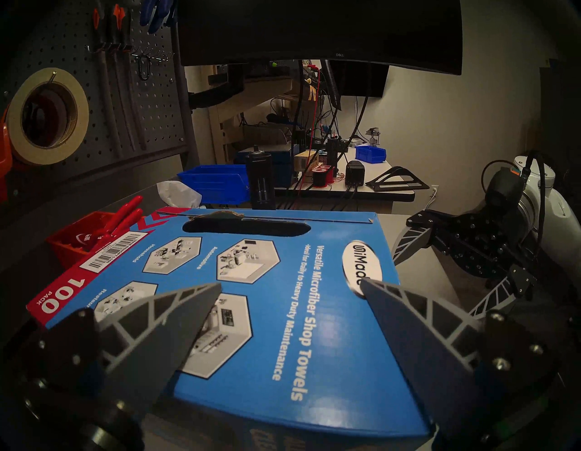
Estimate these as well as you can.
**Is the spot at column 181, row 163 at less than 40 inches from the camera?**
Yes

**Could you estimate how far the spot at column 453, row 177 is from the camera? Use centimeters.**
204.7 centimeters

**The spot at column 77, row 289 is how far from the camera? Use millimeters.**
122 millimeters

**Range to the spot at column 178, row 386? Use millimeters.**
73 millimeters

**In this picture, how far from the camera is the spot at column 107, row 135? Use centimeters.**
35.9 centimeters

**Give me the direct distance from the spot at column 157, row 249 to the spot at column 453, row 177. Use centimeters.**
262.7 centimeters

